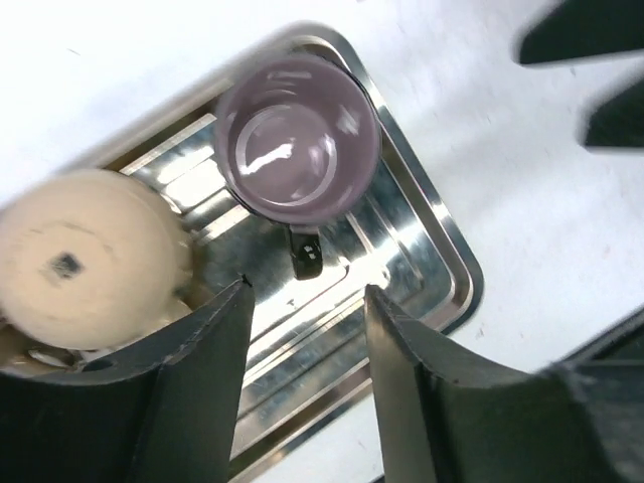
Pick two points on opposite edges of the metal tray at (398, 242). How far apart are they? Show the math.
Real size: about 26.3 cm
Edge pixels: (190, 89), (367, 393)
Apparent size = sqrt((367 - 190)^2 + (393 - 89)^2) = 352 px
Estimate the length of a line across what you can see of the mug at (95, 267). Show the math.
Real size: about 9.7 cm
Edge pixels: (95, 169), (95, 349)
Apparent size = 349 - 169 = 180 px
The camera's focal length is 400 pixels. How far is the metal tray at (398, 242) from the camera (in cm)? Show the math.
Depth = focal length * real size / apparent size = 400 * 26.3 / 352 = 29.9 cm
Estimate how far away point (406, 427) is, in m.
0.07
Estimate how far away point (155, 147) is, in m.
0.27
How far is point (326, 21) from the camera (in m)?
0.28
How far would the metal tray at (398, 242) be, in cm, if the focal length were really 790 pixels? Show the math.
Depth = focal length * real size / apparent size = 790 * 26.3 / 352 = 59.0 cm
